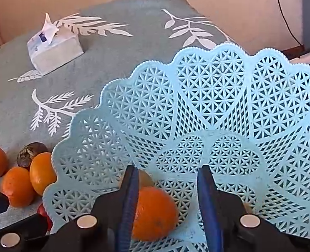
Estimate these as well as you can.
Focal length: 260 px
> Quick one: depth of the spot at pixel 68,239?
Approximately 7.2 cm.
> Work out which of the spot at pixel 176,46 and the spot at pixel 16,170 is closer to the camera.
That would be the spot at pixel 16,170.
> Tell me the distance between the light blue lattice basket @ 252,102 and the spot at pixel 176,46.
That's roughly 18.9 cm.
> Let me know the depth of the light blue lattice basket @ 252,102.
Roughly 21.3 cm from the viewpoint.
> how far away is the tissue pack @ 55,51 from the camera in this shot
The camera is 41.7 cm from the tissue pack @ 55,51.
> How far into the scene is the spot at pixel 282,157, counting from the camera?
Somewhere near 17.7 cm.
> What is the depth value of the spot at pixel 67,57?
Close to 43.3 cm.
